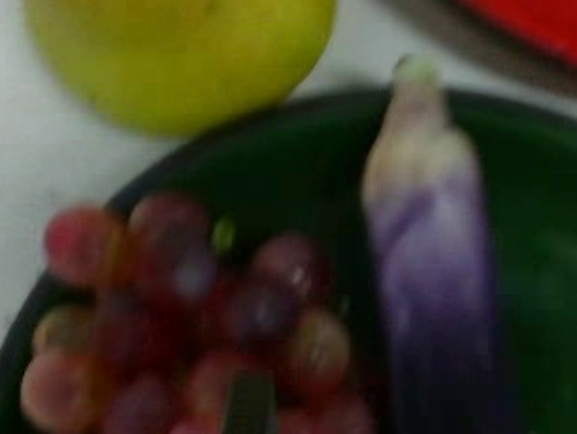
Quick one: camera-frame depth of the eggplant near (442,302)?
Approximately 25.2 cm
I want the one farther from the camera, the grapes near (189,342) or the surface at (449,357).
The grapes near (189,342)
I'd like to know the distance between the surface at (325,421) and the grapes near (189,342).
Approximately 4.0 cm
